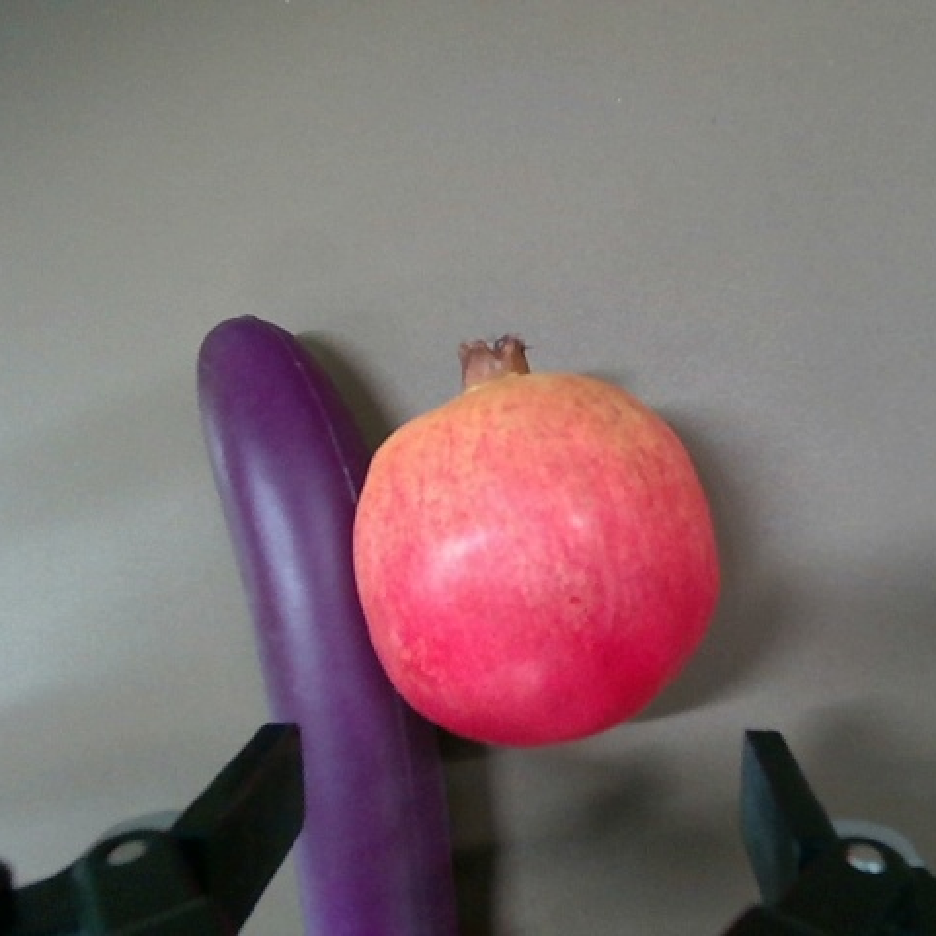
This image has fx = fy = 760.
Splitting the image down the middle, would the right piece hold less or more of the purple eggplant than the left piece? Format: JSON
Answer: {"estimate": "less"}
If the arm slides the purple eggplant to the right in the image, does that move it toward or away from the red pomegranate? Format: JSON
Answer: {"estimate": "toward"}
